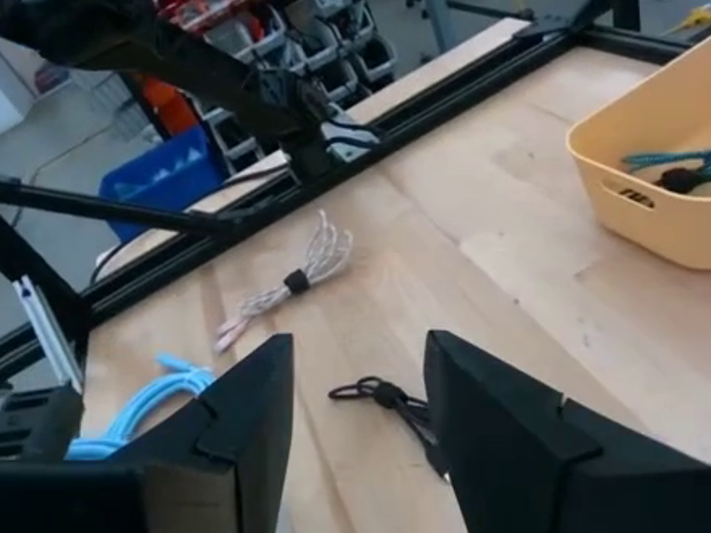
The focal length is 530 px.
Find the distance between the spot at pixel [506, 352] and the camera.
40.0 cm
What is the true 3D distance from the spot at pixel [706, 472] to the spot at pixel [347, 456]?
36.4 cm
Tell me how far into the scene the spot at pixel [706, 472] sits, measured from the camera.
4.3 cm
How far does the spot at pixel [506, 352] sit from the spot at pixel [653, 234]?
13.3 cm
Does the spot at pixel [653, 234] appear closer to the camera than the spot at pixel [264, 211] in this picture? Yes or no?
yes
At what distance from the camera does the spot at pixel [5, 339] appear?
66.9 cm
